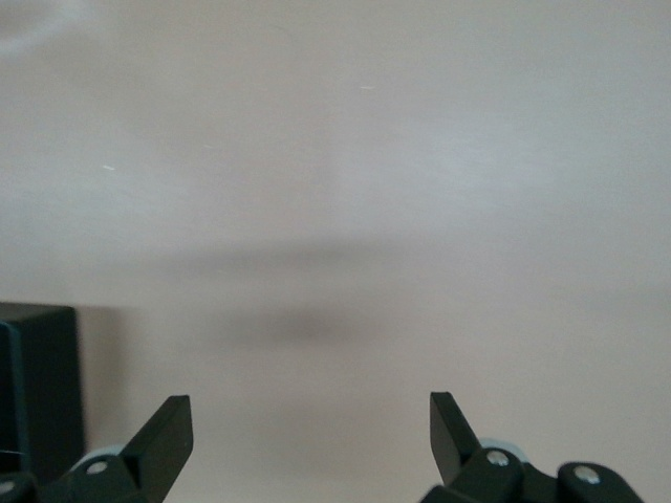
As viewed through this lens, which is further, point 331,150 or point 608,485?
point 331,150

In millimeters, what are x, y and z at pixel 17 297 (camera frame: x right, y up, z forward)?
(-437, -60, 547)

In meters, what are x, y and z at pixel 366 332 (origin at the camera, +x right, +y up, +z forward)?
(0.034, -0.097, 0.494)

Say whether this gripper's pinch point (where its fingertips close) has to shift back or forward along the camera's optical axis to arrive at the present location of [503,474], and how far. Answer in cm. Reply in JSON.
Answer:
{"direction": "back", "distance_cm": 6.6}

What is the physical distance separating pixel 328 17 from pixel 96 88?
30.2 cm

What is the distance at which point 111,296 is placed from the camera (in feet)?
1.74

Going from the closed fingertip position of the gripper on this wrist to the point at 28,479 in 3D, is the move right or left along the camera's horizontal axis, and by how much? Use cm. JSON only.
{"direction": "left", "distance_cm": 6.6}

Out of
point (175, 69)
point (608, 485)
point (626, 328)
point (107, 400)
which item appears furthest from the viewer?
point (107, 400)

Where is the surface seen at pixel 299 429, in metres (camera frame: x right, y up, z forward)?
(-0.050, -0.226, 0.518)

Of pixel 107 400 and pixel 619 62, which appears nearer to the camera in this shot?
pixel 619 62

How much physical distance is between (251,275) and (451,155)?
0.28 m

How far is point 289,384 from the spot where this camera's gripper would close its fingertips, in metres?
0.37

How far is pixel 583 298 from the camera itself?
0.46 meters

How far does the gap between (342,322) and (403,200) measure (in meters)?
0.16

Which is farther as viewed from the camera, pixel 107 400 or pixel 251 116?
pixel 107 400

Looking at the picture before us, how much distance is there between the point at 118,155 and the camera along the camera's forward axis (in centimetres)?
50.9

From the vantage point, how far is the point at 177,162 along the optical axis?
50.0 cm

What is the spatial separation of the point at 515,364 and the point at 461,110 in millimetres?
299

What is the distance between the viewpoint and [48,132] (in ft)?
1.70

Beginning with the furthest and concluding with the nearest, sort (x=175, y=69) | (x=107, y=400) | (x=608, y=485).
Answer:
(x=107, y=400) > (x=175, y=69) > (x=608, y=485)

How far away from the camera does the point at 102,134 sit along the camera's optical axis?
509 mm

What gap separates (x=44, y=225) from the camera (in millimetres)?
531

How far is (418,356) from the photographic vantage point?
48.9 centimetres

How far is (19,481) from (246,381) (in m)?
0.44

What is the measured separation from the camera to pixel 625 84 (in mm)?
428

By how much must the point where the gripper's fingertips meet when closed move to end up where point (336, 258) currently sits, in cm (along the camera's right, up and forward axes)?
(0.8, 5.4, 32.5)

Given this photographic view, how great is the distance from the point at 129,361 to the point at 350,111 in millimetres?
431
